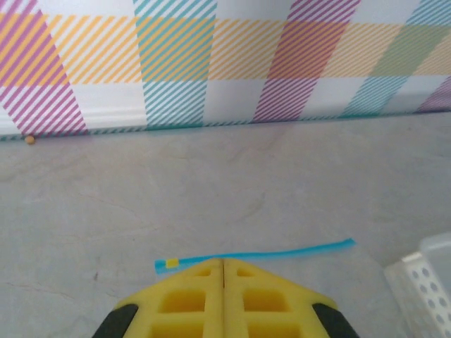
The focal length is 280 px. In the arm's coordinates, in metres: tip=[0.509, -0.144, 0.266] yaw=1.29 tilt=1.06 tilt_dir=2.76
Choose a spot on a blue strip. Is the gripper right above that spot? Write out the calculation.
Blue strip: pixel (348, 243)
Spot straight below the gripper: (185, 330)
Offset right in the image ≈ 0.211 m
Offset up in the image ≈ 0.101 m
Image right, in the arm's axes = (cos(yaw), sin(yaw)) = (cos(1.29), sin(1.29)) = (0.277, 0.961)
Image up, in the arm's axes = (-sin(yaw), cos(yaw)) = (-0.961, 0.277)
Move = offset right × image right + offset up × image up = 0.211 × (0.277, 0.961) + 0.101 × (-0.961, 0.277) = (-0.039, 0.231) m
New position = tip + move = (0.509, -0.144) + (-0.039, 0.231) = (0.470, 0.087) m
Length of the move = √((-0.039)² + 0.231²) = 0.234 m
Lined up (within 0.02 m)? 0.234 ≥ 0.02, so no
